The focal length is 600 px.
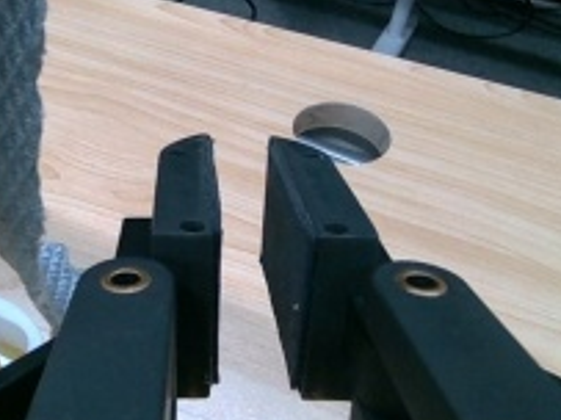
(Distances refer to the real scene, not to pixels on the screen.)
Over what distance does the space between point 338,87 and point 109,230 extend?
0.531ft

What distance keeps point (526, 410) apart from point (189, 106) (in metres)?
0.282

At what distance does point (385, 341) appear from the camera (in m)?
0.069

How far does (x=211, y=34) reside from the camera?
0.372 m

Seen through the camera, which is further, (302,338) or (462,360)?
(302,338)

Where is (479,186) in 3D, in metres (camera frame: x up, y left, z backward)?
(0.012, -0.093, -0.302)

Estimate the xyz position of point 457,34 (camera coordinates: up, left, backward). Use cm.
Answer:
(47.4, -46.7, -166.8)

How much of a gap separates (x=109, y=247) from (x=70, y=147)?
0.068 meters

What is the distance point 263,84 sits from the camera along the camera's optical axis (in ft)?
1.118

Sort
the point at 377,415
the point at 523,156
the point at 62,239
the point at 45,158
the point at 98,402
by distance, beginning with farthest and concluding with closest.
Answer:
the point at 523,156 → the point at 45,158 → the point at 62,239 → the point at 377,415 → the point at 98,402

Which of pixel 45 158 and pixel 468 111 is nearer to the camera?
pixel 45 158

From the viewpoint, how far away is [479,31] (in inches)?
66.70

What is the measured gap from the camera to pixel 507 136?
1.086ft

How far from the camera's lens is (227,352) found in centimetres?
22.3

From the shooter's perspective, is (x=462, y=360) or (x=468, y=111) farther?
(x=468, y=111)

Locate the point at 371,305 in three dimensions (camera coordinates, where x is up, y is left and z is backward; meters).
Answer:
(-0.011, -0.010, -0.073)

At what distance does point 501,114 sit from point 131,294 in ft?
1.037

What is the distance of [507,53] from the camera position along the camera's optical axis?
1626 millimetres

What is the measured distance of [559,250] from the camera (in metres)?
0.280

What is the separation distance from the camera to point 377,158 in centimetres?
30.9

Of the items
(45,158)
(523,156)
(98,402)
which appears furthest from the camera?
(523,156)

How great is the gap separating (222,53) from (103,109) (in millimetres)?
87

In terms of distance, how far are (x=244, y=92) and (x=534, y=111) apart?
0.159 metres
